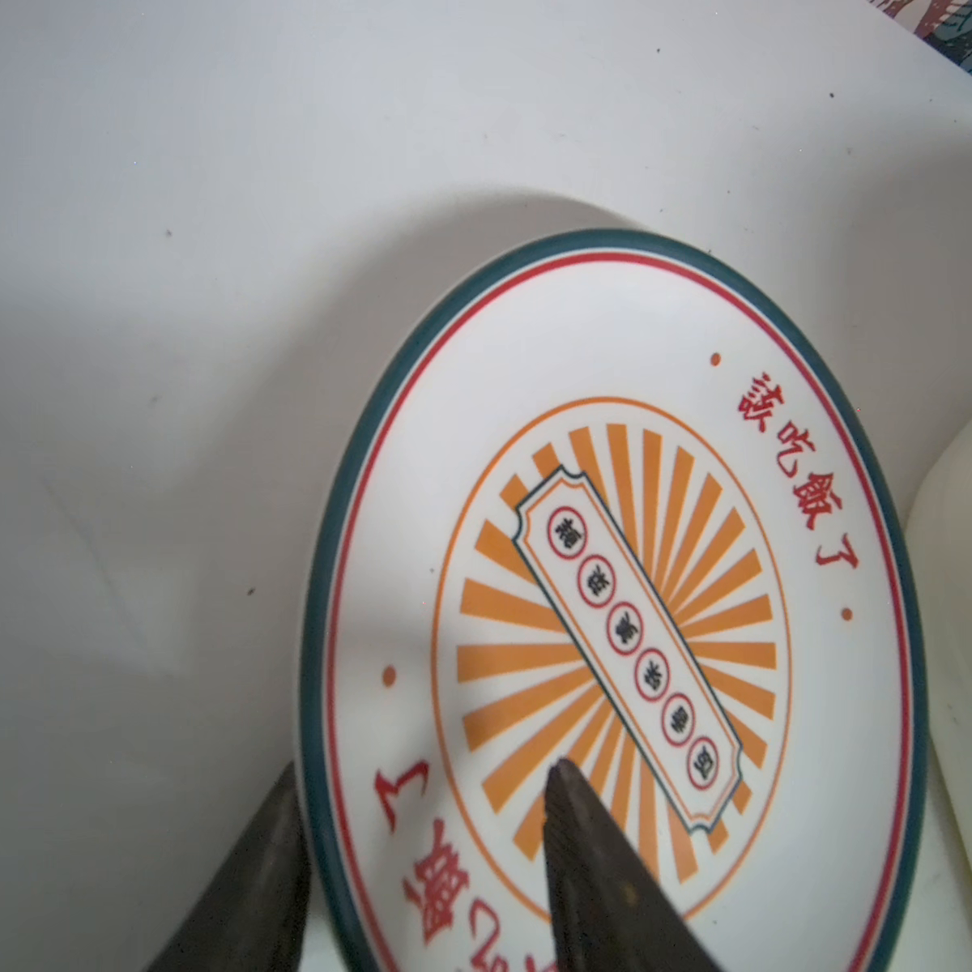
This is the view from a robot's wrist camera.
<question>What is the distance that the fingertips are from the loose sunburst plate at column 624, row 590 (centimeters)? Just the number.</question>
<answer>6.4</answer>
